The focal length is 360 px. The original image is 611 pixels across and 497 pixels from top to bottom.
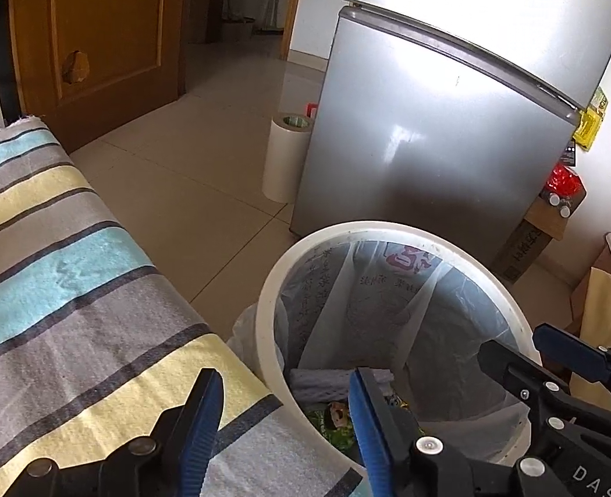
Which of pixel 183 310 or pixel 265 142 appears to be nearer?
pixel 183 310

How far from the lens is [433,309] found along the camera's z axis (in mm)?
360

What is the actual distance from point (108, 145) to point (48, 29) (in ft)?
1.75

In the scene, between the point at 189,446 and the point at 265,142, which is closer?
the point at 189,446

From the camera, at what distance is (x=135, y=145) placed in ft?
3.96

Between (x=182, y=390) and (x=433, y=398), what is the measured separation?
323 mm

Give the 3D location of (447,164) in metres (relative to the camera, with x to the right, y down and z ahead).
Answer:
(0.274, -0.167, 0.643)

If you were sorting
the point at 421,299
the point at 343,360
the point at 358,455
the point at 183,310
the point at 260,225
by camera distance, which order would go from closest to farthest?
the point at 183,310, the point at 358,455, the point at 421,299, the point at 343,360, the point at 260,225

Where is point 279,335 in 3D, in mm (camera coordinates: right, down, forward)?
(-21, 69, 278)

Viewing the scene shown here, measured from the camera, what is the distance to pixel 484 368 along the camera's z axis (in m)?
0.16

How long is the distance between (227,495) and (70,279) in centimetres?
14.4

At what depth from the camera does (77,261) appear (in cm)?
18.3

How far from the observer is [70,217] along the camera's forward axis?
0.21 meters

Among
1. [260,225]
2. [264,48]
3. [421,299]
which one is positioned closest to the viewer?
[421,299]

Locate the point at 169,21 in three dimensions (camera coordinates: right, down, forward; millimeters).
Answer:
(-554, -982, 1219)

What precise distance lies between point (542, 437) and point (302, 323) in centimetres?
26.4

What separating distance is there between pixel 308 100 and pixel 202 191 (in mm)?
1013

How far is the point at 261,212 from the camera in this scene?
3.449ft

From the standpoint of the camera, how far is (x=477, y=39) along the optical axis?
1.593 feet

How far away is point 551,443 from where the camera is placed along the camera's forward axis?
0.300 feet

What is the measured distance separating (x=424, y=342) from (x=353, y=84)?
0.50 meters

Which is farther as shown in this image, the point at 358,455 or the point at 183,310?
the point at 358,455

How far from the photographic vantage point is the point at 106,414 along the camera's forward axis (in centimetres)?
12.8
